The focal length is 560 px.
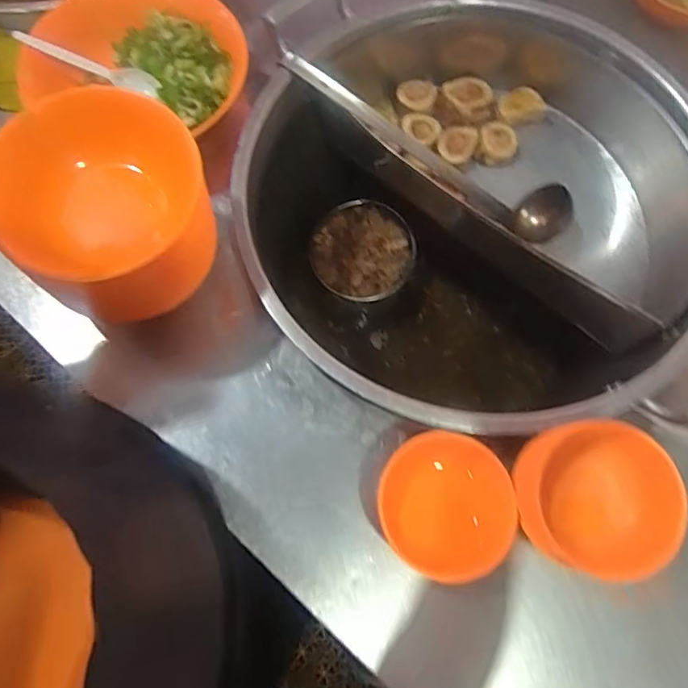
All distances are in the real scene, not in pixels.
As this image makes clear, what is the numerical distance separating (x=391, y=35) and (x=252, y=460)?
482mm

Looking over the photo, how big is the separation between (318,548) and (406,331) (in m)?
0.398

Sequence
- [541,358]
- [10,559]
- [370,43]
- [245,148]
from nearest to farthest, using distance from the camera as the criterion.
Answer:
[10,559] < [245,148] < [370,43] < [541,358]

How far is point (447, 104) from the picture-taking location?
2.198ft

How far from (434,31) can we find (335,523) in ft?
1.771

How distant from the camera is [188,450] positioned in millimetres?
490

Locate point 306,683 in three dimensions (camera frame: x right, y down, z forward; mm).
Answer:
(-82, 740, 1282)

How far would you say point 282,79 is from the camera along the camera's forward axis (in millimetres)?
557

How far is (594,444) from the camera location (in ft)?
1.435

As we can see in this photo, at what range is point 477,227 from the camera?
2.309ft

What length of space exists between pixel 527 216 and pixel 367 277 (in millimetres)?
235

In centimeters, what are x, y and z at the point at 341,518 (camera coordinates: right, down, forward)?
(-0.2, 14.8, 49.2)

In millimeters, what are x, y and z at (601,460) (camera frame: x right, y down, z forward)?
(194, 87, 434)

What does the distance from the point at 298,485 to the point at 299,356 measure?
11.6 cm

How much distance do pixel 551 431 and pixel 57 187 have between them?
436 millimetres

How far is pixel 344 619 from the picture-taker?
1.530 feet

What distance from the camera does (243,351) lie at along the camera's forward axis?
20.71 inches

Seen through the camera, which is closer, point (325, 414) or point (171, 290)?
point (171, 290)

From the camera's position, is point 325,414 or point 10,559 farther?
point 325,414

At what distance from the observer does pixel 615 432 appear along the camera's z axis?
432mm

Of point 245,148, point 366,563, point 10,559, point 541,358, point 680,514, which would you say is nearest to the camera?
point 10,559

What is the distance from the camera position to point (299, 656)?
128.8 cm

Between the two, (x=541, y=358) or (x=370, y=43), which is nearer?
(x=370, y=43)
